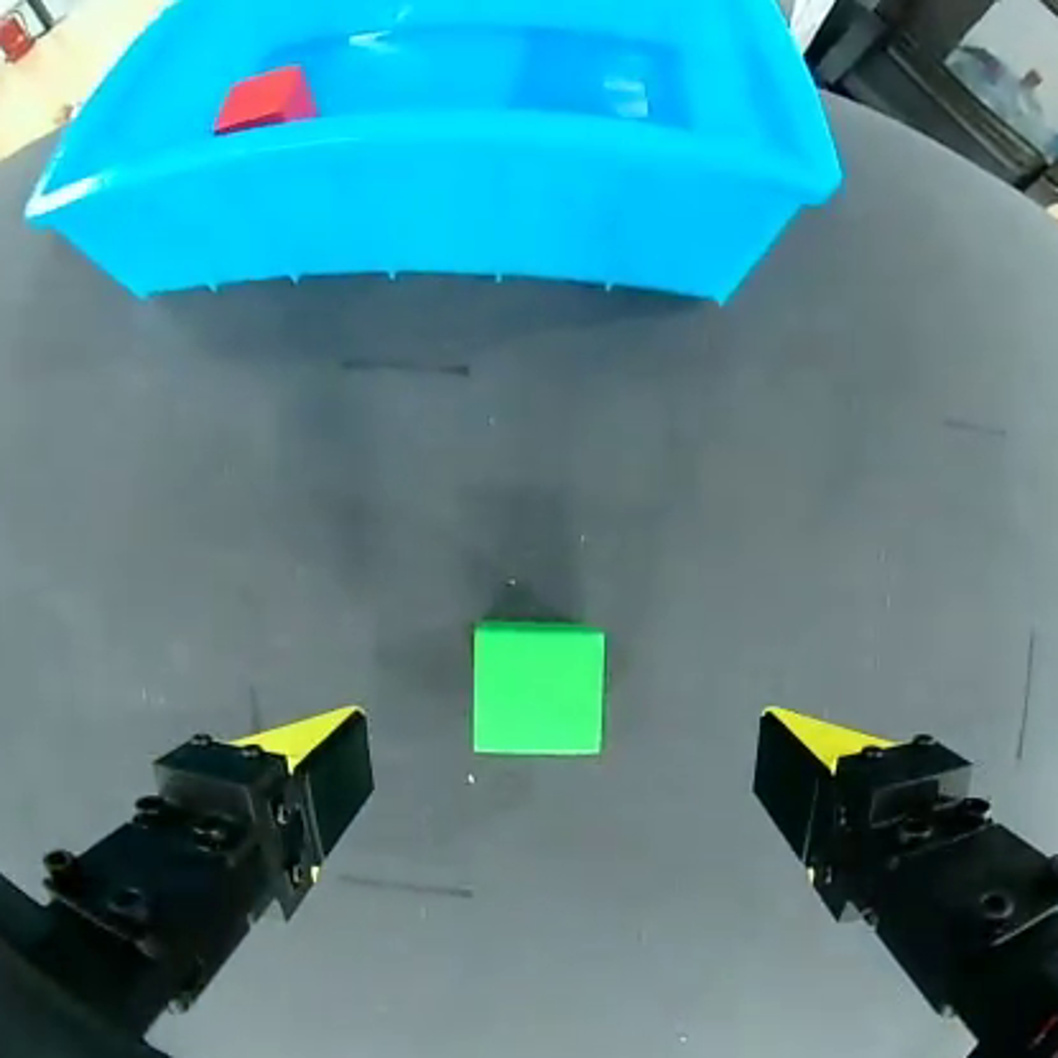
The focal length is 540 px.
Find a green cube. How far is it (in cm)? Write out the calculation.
Location: (536, 689)
Endpoints: (472, 689), (605, 689)
Size in the image = 605 − 472 = 133 px
Physical size ≈ 2.9 cm
Distance = focal length × physical size / size in the image = 540 × 2.9 / 133 = 11.8 cm
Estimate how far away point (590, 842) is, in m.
0.139
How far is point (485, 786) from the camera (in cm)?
13.7
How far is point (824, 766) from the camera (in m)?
0.080
